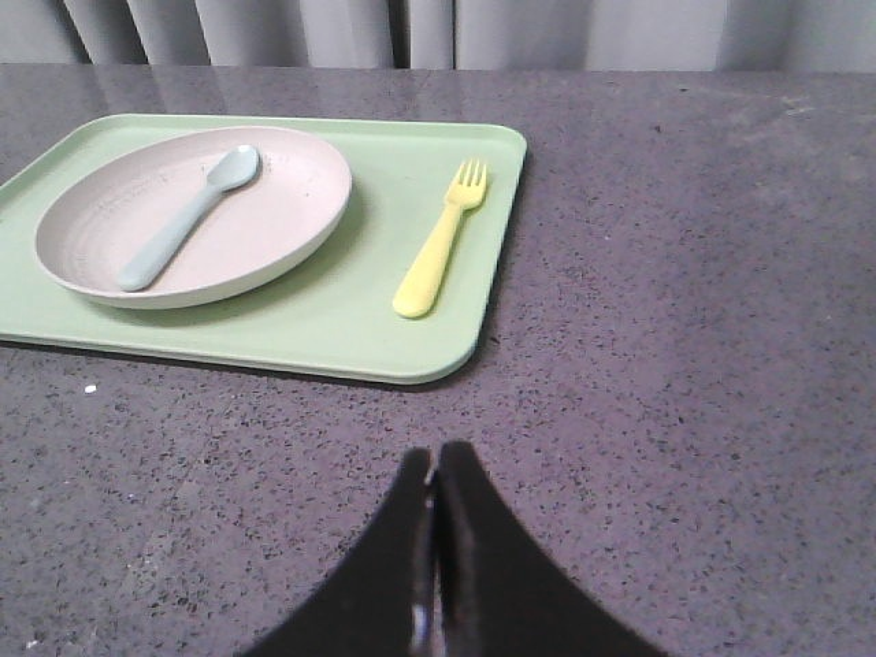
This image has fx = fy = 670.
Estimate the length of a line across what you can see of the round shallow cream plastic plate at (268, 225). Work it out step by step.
Physical size ≈ 19.3 cm
Edge pixels: (39, 261), (351, 176)
Apparent size = √((351 - 39)² + (261 - 176)²) = 323 px
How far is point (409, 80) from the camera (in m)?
0.63
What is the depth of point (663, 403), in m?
0.32
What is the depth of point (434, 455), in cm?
29.9
